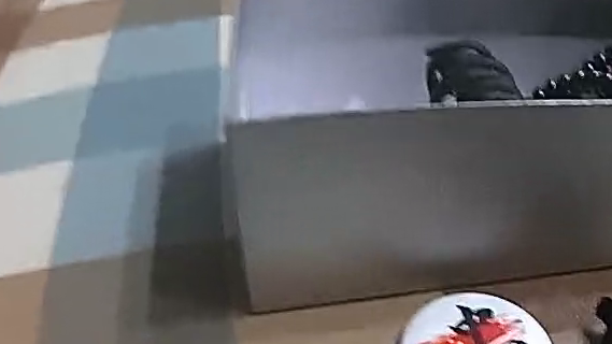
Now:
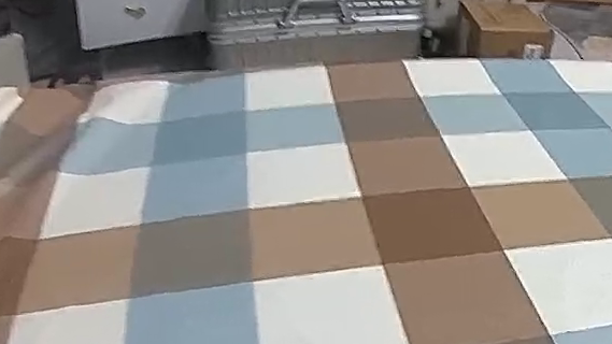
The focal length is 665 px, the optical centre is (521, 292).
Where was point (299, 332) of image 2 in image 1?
hidden
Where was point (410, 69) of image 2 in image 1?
out of view
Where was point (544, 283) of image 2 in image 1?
hidden
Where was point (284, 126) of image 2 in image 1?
out of view
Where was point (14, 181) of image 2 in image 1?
out of view
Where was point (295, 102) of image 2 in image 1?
out of view
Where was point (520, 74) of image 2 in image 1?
out of view
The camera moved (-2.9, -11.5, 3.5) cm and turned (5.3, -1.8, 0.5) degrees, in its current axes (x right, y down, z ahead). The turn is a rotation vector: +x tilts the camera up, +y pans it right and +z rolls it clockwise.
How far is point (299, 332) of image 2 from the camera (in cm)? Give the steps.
Match in image 1: hidden, so can't triangulate
Depth by eye ≈ 27.9 cm
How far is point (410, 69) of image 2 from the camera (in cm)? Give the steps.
Match in image 1: out of view, so can't triangulate
Depth by eye ≈ 50.8 cm
